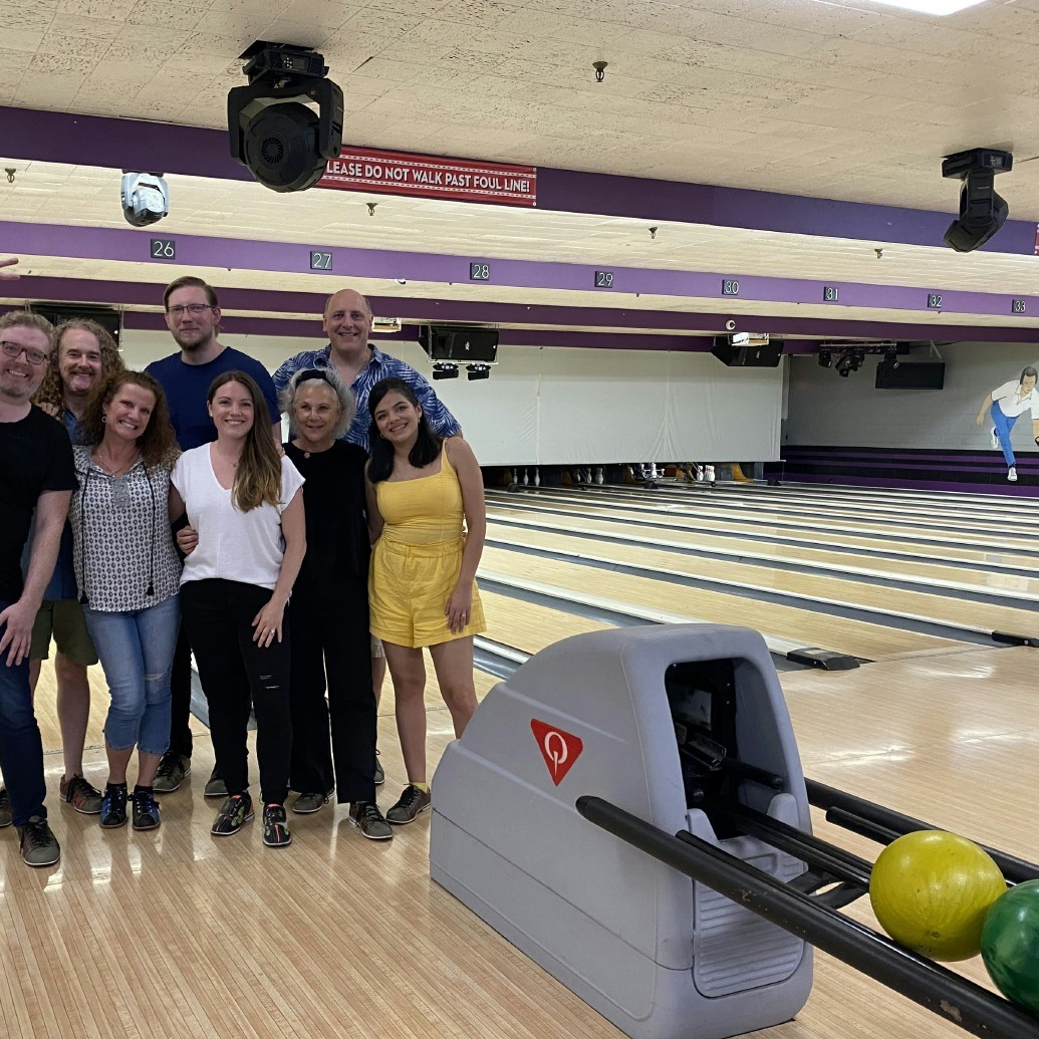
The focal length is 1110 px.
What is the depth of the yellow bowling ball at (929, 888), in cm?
141.2
